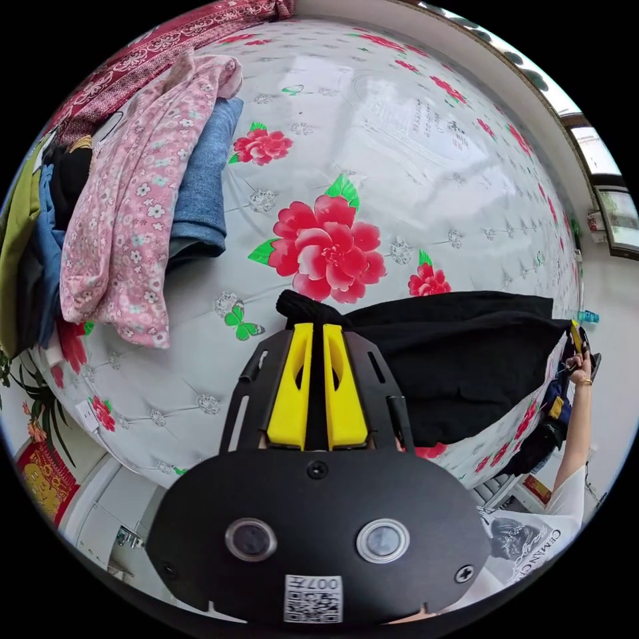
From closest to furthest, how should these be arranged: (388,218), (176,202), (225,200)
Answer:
(176,202) < (225,200) < (388,218)

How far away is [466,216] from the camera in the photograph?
0.783 ft

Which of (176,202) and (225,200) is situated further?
(225,200)

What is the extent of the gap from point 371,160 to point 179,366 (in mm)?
393

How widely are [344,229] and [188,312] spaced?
21.8 centimetres

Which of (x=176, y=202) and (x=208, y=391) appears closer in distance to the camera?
(x=176, y=202)

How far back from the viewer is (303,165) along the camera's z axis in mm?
192

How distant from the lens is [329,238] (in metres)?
0.212

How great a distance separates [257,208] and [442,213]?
0.277 metres

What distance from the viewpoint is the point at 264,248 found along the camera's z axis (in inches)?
7.98

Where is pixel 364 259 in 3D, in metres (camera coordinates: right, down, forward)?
(0.054, -0.082, 0.222)

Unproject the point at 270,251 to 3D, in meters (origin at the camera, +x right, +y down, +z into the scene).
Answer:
(-0.059, -0.086, 0.204)

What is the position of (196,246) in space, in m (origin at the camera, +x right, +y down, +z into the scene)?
(-0.131, -0.083, 0.161)

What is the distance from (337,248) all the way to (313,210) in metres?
0.057

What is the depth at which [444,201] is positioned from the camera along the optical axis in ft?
0.749

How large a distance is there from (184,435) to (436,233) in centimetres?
50.5

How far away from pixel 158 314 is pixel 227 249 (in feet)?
0.359

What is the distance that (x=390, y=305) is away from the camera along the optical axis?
0.235 meters

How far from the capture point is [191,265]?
0.190m

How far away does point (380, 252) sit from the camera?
0.224 meters

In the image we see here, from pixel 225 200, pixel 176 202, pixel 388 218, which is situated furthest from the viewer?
pixel 388 218

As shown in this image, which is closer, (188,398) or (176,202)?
(176,202)

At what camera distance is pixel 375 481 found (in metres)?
0.043
